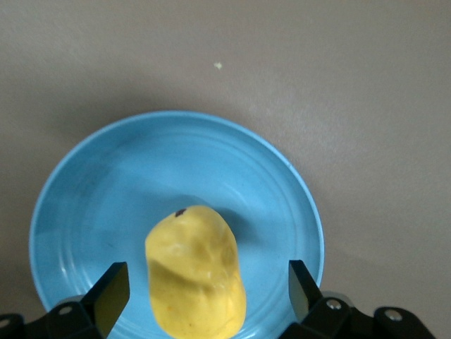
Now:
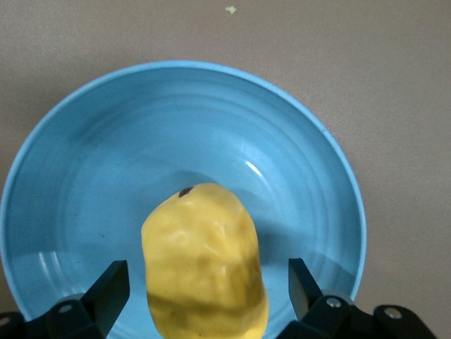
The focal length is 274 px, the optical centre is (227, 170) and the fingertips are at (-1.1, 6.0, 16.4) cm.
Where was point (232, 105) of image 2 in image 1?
[219, 142]
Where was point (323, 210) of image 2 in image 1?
[292, 226]
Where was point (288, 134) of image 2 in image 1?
[263, 166]
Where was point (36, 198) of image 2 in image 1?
[58, 216]
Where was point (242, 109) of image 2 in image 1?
[227, 145]
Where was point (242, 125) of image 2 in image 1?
[227, 157]
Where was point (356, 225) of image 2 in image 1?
[317, 239]
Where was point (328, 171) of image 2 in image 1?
[295, 196]
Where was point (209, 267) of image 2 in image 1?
[198, 272]
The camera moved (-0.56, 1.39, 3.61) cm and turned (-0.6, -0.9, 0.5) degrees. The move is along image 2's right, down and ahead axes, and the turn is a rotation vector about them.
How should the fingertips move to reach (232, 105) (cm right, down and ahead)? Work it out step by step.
In image 1: (219, 142)
Lens distortion: small
Without the rotation = (219, 142) rotated by (0.6, 0.9, -0.5) degrees = (223, 139)
Parallax in y = 139 - 105 = 34 px
Pixels from centre = 139 - 170 = -31 px
Depth = (focal length * move down - pixels from centre * move ahead) / parallax = (274 * 1.39 - (-31) * 3.61) / 34 = (380.86 - (-111.91)) / 34 = 492.77 / 34 = 14.5 cm
Right of the camera = (x - centre x) * depth / focal length = (232 - 227) * 14.5 / 274 = 0.3 cm
Down from the camera = (y - centre y) * depth / focal length = (105 - 170) * 14.5 / 274 = -3.4 cm
From the fingertips = (right, down, depth) - fingertips = (0.3, -3.4, 14.5) - (-1.1, 6.0, 16.4) = (1.4, -9.4, -1.9) cm
Would closing now pinch that exact spot? no
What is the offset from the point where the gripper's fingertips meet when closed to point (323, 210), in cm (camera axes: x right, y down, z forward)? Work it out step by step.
In image 1: (292, 226)
Lens distortion: small
Without the rotation = (292, 226) rotated by (0.6, 0.9, -0.5) degrees = (297, 223)
Parallax in x = 297 - 323 = -26 px
Pixels from centre = 297 - 227 = 70 px
Depth = (focal length * move right - pixels from centre * move ahead) / parallax = (274 * (-0.56) - 70 * 3.61) / (-26) = (-153.44 - 252.7) / (-26) = -406.14 / (-26) = 15.6 cm
Right of the camera = (x - centre x) * depth / focal length = (323 - 227) * 15.6 / 274 = 5.5 cm
Down from the camera = (y - centre y) * depth / focal length = (210 - 170) * 15.6 / 274 = 2.3 cm
From the fingertips = (right, down, depth) - fingertips = (5.5, 2.3, 15.6) - (-1.1, 6.0, 16.4) = (6.6, -3.7, -0.8) cm
Would closing now pinch that exact spot? no
